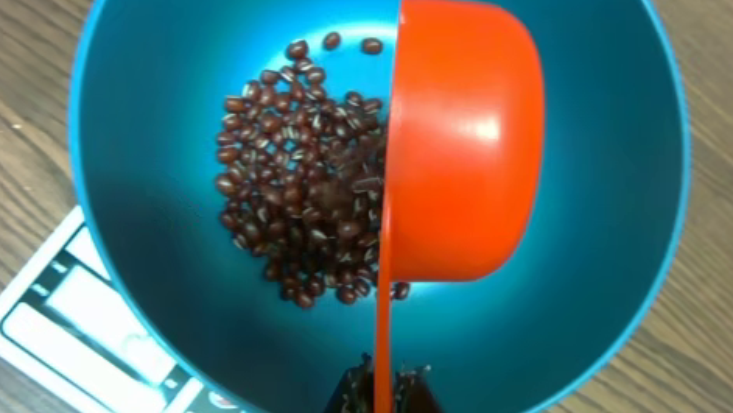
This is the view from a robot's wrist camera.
In camera coordinates, the spot at (x=136, y=349) has a depth of 195 mm.
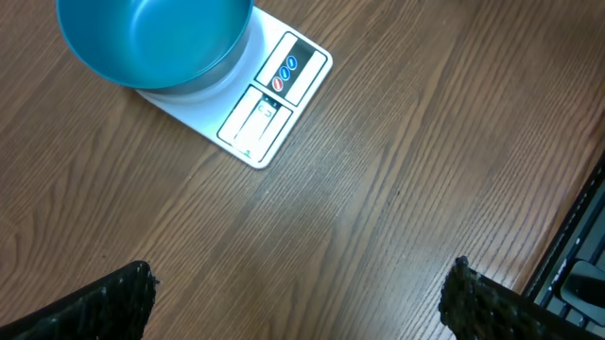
In camera coordinates, the spot at (x=120, y=159) has a depth of 342 mm.
